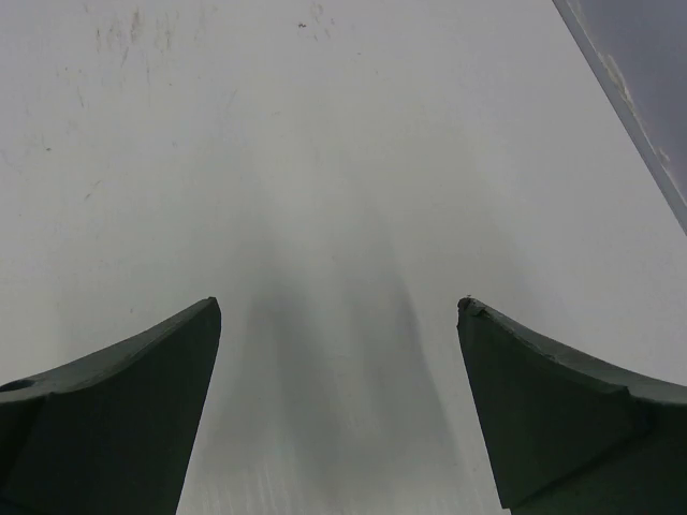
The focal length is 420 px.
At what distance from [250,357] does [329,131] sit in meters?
0.12

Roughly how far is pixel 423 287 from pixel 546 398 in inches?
4.55

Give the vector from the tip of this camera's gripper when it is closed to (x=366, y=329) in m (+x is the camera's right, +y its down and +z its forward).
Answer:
(0.012, 0.015, 0.040)

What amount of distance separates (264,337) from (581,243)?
172mm

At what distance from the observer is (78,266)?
0.593ft

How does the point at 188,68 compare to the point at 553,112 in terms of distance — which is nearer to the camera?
the point at 188,68

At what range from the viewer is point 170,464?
0.11 m

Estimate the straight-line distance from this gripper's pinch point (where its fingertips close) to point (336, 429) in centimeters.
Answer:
5.8

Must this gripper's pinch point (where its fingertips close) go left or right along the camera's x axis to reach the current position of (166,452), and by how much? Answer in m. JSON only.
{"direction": "left", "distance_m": 0.043}

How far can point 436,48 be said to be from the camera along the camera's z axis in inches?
10.17

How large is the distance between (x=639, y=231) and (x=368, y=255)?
0.513 feet

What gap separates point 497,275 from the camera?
20.9cm

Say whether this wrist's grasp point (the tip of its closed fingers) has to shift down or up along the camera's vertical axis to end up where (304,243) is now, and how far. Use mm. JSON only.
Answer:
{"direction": "up", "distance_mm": 24}

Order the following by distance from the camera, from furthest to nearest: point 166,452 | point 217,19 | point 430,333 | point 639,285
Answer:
point 217,19 → point 639,285 → point 430,333 → point 166,452

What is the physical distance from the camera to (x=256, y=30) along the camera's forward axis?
243 mm

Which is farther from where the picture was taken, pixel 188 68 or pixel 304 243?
pixel 188 68

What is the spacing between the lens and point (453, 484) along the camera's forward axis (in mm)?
171

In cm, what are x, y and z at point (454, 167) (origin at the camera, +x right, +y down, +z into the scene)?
(6.1, -5.0, 22.8)

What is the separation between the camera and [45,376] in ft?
0.27

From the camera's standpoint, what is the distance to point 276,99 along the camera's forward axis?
0.23 metres

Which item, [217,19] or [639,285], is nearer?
[639,285]

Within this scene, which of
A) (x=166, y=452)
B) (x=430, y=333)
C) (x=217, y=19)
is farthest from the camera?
(x=217, y=19)

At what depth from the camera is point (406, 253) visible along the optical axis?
20.5 cm

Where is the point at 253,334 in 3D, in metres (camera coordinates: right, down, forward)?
(-0.039, 0.033, 0.181)

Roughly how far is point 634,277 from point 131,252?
25.2 centimetres

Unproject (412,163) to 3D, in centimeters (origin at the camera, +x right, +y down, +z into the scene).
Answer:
(3.7, -5.1, 22.5)

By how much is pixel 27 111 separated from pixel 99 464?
0.20m
